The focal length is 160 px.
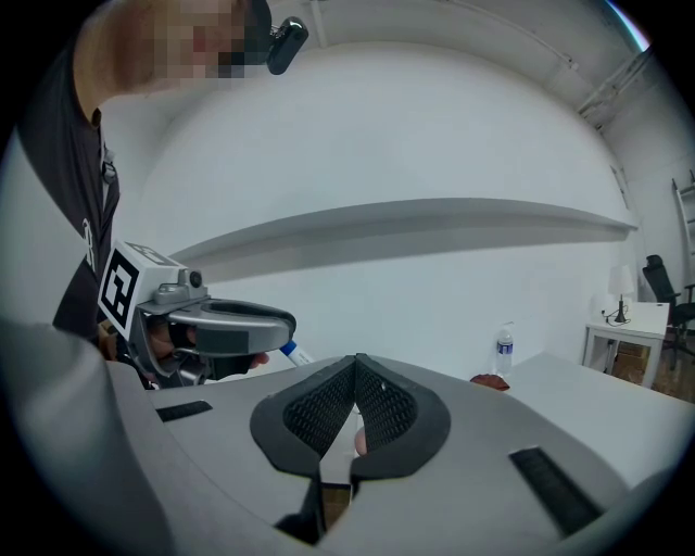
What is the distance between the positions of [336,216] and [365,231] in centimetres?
12.7

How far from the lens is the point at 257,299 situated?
0.56m

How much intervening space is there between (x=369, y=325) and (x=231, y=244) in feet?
1.89

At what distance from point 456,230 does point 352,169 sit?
1.381ft

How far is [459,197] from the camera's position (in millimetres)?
396

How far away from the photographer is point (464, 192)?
1.288ft

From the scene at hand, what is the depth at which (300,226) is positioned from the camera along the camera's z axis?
1.599 ft

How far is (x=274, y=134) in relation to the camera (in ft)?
1.38

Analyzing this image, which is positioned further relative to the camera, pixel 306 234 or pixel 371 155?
pixel 306 234

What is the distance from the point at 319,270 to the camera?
550mm

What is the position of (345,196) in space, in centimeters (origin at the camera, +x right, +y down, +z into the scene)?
(-0.9, -20.5, 40.4)

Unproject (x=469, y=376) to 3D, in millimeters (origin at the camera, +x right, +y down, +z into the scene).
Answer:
(487, 411, 513)

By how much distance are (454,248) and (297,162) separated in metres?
0.59

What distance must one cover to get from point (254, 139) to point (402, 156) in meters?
0.50

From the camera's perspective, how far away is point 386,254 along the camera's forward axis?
0.54 metres

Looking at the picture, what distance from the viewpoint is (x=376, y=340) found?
54.0 centimetres

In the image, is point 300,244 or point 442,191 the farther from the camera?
point 300,244

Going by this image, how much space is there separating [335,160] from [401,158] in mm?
191

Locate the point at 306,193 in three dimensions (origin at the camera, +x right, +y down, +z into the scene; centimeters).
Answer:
(-11.3, -21.6, 40.5)

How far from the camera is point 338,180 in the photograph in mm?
404

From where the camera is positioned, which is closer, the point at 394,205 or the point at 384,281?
the point at 394,205
